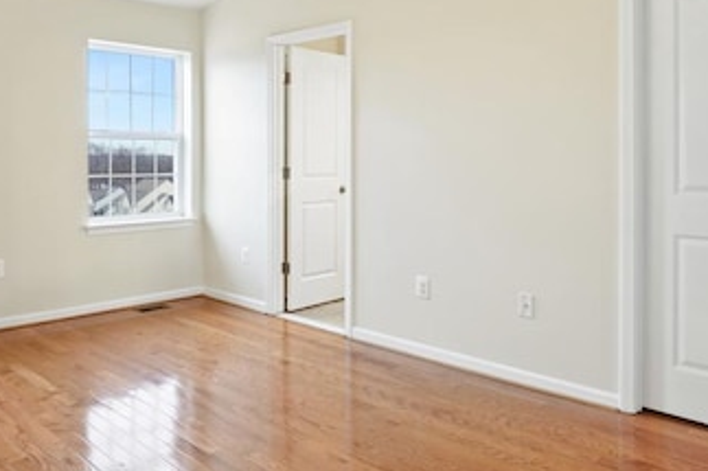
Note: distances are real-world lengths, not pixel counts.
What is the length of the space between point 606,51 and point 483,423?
1.80 meters

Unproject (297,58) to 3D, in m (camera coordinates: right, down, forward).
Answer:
(-0.44, -1.35, 4.76)

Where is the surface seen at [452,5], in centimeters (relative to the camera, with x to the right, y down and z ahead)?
(53, -130, 363)

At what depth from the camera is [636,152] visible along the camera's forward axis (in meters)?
3.17

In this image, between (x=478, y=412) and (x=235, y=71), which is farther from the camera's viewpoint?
(x=235, y=71)

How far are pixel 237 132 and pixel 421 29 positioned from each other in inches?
70.9

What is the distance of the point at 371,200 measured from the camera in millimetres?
4127

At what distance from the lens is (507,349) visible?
11.9ft

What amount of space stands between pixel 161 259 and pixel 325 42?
7.25 ft

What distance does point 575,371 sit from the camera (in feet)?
11.3

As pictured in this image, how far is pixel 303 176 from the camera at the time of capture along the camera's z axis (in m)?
4.90

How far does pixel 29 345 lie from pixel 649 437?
3382 millimetres

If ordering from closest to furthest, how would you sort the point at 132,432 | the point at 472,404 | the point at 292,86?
the point at 132,432
the point at 472,404
the point at 292,86

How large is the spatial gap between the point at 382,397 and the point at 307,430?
548 millimetres

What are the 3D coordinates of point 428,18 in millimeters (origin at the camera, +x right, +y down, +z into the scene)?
(412, -1263, 3738)

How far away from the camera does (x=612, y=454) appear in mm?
2857

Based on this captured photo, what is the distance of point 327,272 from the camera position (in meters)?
5.24

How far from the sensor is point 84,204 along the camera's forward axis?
15.0 ft

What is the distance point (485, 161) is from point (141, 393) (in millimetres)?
2176

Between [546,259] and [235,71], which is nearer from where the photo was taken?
[546,259]

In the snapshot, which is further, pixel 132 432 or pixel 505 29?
pixel 505 29

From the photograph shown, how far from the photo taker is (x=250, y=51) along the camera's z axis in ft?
15.6

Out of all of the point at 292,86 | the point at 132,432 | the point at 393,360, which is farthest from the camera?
the point at 292,86
